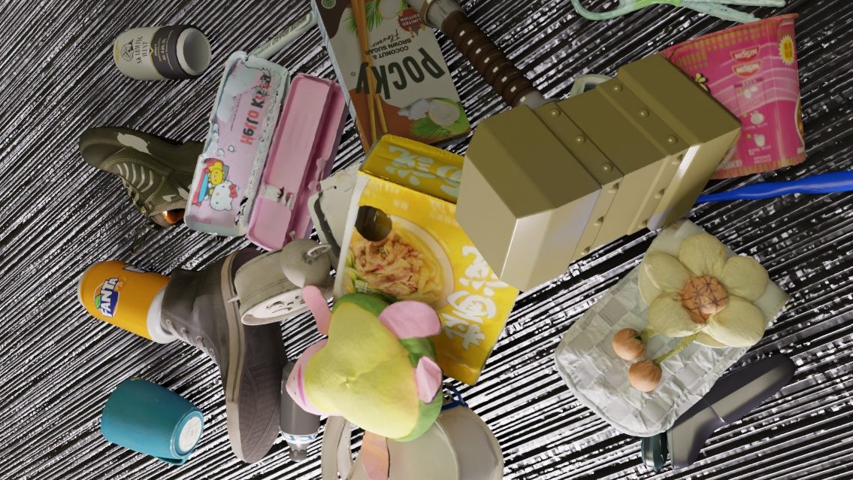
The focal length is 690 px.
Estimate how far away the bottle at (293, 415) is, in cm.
77.0
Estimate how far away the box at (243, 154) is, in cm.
76.3
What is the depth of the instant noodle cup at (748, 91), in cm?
53.3
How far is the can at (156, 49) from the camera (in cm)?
85.5
